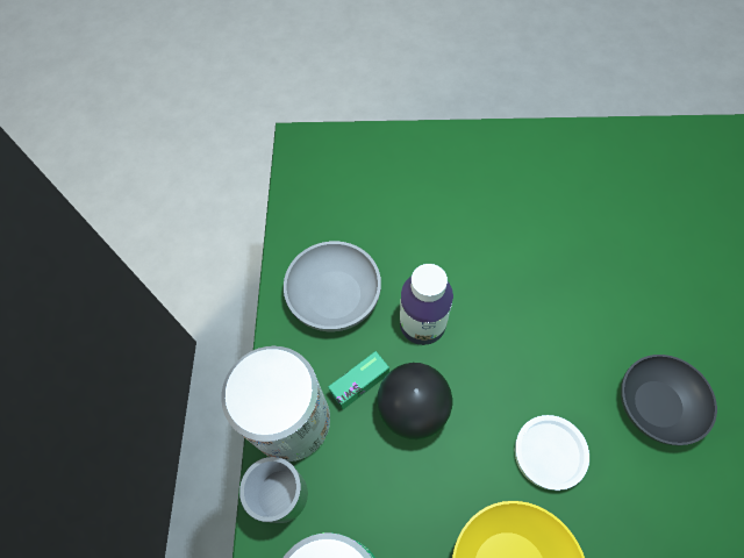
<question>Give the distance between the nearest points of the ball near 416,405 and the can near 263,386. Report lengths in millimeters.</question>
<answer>roughly 45 mm</answer>
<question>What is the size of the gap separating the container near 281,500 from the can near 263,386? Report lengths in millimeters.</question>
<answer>roughly 4 mm</answer>
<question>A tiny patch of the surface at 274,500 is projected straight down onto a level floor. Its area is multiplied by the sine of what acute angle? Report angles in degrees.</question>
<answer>roughly 90 deg</answer>
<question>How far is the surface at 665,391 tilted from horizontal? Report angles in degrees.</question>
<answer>roughly 1 deg</answer>
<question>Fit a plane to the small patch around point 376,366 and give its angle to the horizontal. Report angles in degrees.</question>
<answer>roughly 1 deg</answer>
